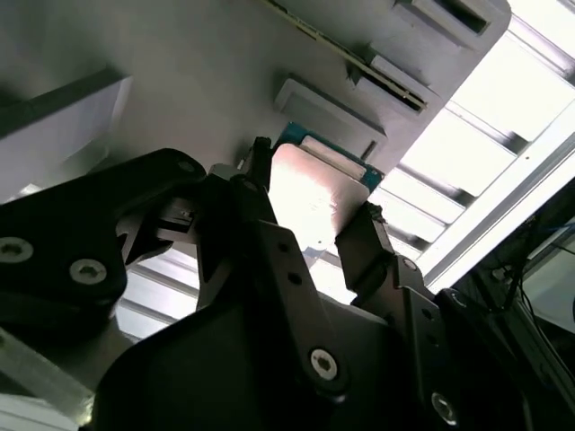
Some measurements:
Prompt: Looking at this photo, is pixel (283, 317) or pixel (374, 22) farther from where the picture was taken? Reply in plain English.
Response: Comparing how far pixel (283, 317) and pixel (374, 22) are from the camera, the farther is pixel (374, 22).

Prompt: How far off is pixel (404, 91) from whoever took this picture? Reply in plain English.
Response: The distance from the camera to pixel (404, 91) comes out to 151 millimeters.

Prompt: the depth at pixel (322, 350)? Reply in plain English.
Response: The depth of pixel (322, 350) is 65 millimeters.

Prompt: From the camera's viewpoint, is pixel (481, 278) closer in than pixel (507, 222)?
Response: no

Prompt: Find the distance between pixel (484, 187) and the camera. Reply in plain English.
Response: Pixel (484, 187) is at a depth of 207 millimeters.

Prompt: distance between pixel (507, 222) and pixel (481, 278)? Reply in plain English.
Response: The distance of pixel (507, 222) from pixel (481, 278) is about 975 millimeters.

